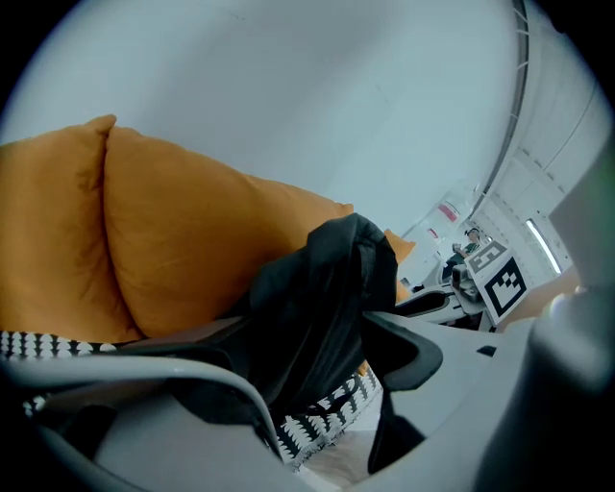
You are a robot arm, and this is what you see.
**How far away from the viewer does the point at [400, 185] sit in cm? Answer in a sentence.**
From the lens, the point at [400, 185] is about 59.8 cm away.

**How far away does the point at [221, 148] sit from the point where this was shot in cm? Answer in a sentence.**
From where the picture was taken, the point at [221, 148] is about 23.7 cm away.

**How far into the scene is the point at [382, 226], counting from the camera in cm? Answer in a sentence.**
The distance between the lens and the point at [382, 226] is 82.3 cm.

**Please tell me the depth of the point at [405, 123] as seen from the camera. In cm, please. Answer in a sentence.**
In this image, the depth of the point at [405, 123] is roughly 33.9 cm.

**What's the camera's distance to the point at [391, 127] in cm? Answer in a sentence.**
The scene depth at the point at [391, 127] is 34.1 cm.

